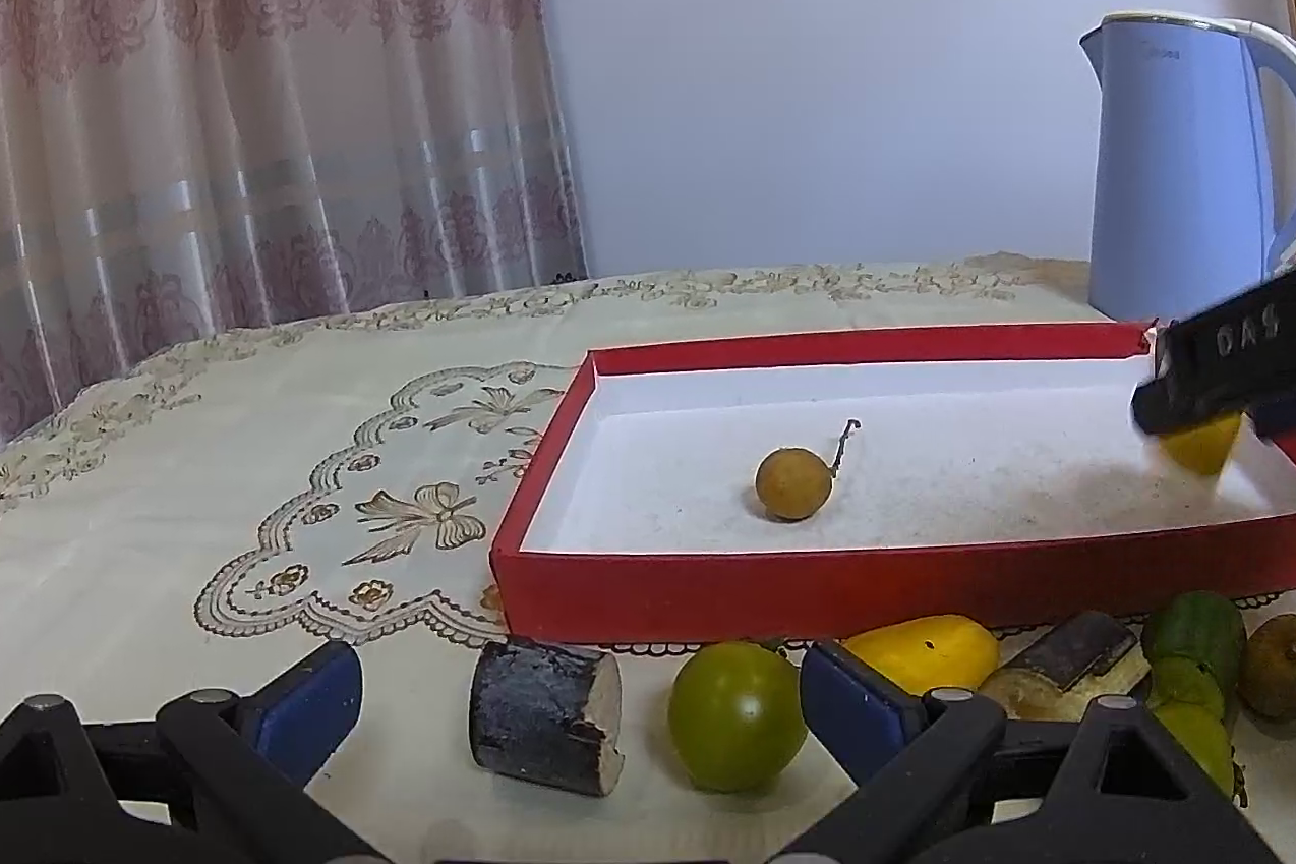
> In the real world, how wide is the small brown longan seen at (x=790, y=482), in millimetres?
roughly 29 millimetres
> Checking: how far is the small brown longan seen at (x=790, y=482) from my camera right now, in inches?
I'd estimate 10.4 inches.
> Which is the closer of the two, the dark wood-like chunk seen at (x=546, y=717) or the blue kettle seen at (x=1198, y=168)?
The dark wood-like chunk, by the look of it.
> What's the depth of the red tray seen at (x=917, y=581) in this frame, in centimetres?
It's about 19.5 centimetres away.
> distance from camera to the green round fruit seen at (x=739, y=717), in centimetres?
Looks like 16.3 centimetres.
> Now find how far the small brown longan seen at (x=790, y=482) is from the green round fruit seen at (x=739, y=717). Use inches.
They're about 4.7 inches apart.
